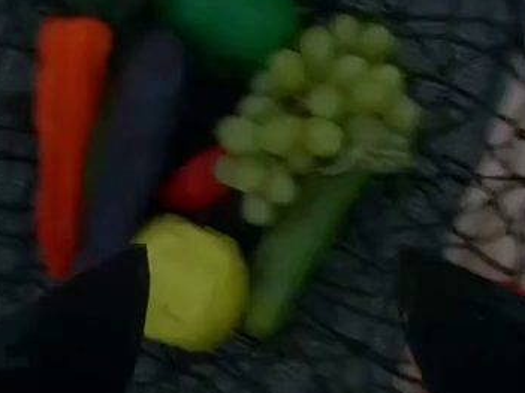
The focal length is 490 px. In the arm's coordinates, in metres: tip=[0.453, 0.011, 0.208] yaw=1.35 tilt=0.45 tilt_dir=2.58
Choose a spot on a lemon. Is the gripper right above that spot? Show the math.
Lemon: at (193, 280)
Going straight down, the gripper lands at: (211, 245)
Gap right in the picture ≈ -0.010 m
Gap up in the picture ≈ -0.017 m
Picture right, in the arm's axes = (cos(yaw), sin(yaw)) = (cos(1.35), sin(1.35)) = (0.219, 0.976)
Picture up, in the arm's axes = (-sin(yaw), cos(yaw)) = (-0.976, 0.219)
Move = gap right × picture right + gap up × picture up = -0.010 × (0.219, 0.976) + (-0.017) × (-0.976, 0.219) = (0.014, -0.013) m
Goal = tip + move = (0.453, 0.011) + (0.014, -0.013) = (0.467, -0.002) m
Length of the move = √(0.014² + (-0.013)²) = 0.019 m
Lined up (within 0.02 m)? 0.019 < 0.02, so yes
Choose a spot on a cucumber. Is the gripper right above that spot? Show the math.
Cucumber: at (295, 245)
Going straight down, the gripper lands at: (211, 245)
Gap right in the picture ≈ 0.051 m
Gap up in the picture ≈ -0.002 m
Picture right, in the arm's axes = (cos(yaw), sin(yaw)) = (cos(1.35), sin(1.35)) = (0.219, 0.976)
Picture up, in the arm's axes = (-sin(yaw), cos(yaw)) = (-0.976, 0.219)
Move = gap right × picture right + gap up × picture up = 0.051 × (0.219, 0.976) + (-0.002) × (-0.976, 0.219) = (0.013, 0.049) m
Goal = tip + move = (0.453, 0.011) + (0.013, 0.049) = (0.466, 0.060) m
Length of the move = √(0.013² + 0.049²) = 0.051 m
Lined up (within 0.02 m)? 0.051 ≥ 0.02, so no
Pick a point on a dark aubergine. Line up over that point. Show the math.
Dark aubergine: at (133, 138)
Going straight down, the gripper lands at: (211, 245)
Gap right in the picture ≈ -0.040 m
Gap up in the picture ≈ 0.055 m
Picture right, in the arm's axes = (cos(yaw), sin(yaw)) = (cos(1.35), sin(1.35)) = (0.219, 0.976)
Picture up, in the arm's axes = (-sin(yaw), cos(yaw)) = (-0.976, 0.219)
Move = gap right × picture right + gap up × picture up = -0.040 × (0.219, 0.976) + 0.055 × (-0.976, 0.219) = (-0.062, -0.027) m
Goal = tip + move = (0.453, 0.011) + (-0.062, -0.027) = (0.391, -0.016) m
Length of the move = √((-0.062)² + (-0.027)²) = 0.068 m
Lined up to begin with (within 0.02 m)? 0.068 ≥ 0.02, so no
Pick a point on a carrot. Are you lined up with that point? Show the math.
Carrot: at (69, 123)
Going straight down, the gripper lands at: (211, 245)
Gap right in the picture ≈ -0.073 m
Gap up in the picture ≈ 0.064 m
Picture right, in the arm's axes = (cos(yaw), sin(yaw)) = (cos(1.35), sin(1.35)) = (0.219, 0.976)
Picture up, in the arm's axes = (-sin(yaw), cos(yaw)) = (-0.976, 0.219)
Move = gap right × picture right + gap up × picture up = -0.073 × (0.219, 0.976) + 0.064 × (-0.976, 0.219) = (-0.078, -0.057) m
Goal = tip + move = (0.453, 0.011) + (-0.078, -0.057) = (0.375, -0.046) m
Length of the move = √((-0.078)² + (-0.057)²) = 0.097 m
Lined up (within 0.02 m)? 0.097 ≥ 0.02, so no
